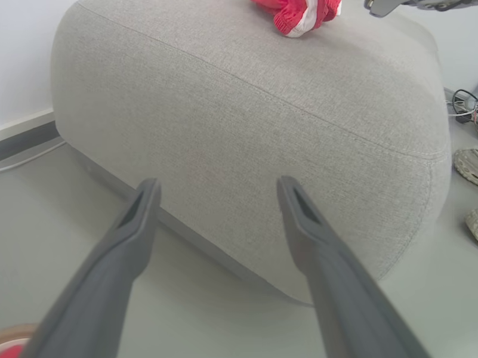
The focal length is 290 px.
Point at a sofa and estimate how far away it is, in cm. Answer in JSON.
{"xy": [260, 115], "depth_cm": 29.3}
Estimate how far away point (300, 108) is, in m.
0.284
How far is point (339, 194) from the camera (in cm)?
27.3
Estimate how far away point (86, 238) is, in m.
0.470
